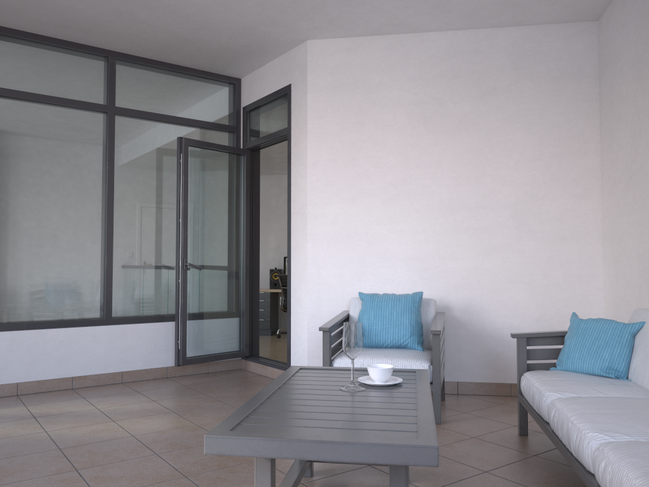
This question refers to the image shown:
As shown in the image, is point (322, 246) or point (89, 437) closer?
point (89, 437)

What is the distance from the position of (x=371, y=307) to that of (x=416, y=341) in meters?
0.41

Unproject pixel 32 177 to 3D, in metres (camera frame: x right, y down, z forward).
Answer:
(-2.37, -0.53, 4.56)

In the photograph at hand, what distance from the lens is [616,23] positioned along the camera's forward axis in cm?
396

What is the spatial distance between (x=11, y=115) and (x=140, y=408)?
255cm

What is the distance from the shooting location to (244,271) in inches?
213

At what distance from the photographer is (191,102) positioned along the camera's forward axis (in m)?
5.38

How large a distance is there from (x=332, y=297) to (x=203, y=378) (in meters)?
1.47

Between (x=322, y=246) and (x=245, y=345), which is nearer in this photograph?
(x=322, y=246)

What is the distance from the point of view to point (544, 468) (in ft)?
9.11

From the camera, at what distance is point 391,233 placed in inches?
179

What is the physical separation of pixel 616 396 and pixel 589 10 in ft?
9.69

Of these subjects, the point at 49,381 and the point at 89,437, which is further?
the point at 49,381

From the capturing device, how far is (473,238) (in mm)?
4432

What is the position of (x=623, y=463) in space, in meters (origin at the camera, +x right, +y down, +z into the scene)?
(0.92, 0.67, 1.72)

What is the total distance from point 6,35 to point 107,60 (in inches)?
30.7

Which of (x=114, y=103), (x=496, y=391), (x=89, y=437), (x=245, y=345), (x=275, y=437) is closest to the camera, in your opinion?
(x=275, y=437)

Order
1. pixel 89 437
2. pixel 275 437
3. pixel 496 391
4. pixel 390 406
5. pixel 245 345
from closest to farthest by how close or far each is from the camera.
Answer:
pixel 275 437, pixel 390 406, pixel 89 437, pixel 496 391, pixel 245 345

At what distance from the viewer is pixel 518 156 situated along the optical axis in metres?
4.41

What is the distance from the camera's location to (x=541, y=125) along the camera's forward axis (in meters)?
4.39

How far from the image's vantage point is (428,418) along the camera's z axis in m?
1.93

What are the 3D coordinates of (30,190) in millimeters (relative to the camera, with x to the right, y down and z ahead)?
(-2377, -427, 4538)

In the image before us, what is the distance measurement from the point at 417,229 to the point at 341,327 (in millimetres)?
1007
